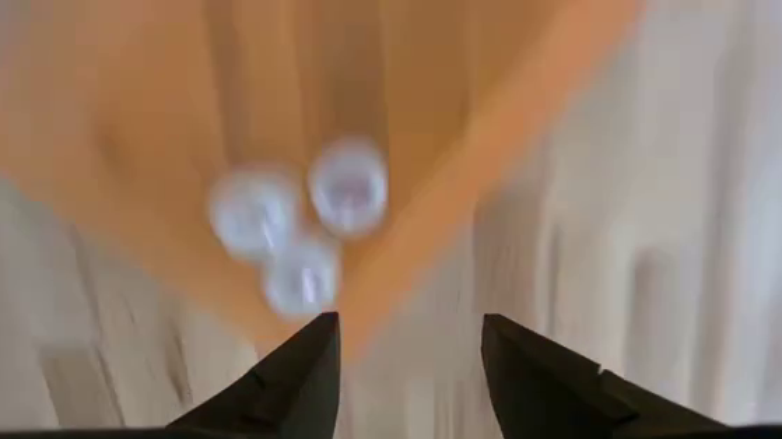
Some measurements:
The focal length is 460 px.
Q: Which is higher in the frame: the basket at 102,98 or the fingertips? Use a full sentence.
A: In the frame, the basket at 102,98 appears higher than the fingertips.
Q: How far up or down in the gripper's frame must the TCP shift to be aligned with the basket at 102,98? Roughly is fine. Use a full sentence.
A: In the gripper frame, the vertical correction needed to align with the basket at 102,98 is 5 centimetres up.
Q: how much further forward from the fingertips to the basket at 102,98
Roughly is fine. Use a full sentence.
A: Projected onto the approach axis, the distance from the fingertips to the basket at 102,98 comes to 14 centimetres.
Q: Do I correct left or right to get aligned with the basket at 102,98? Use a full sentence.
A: Relative to the gripper, the basket at 102,98 is on the left.
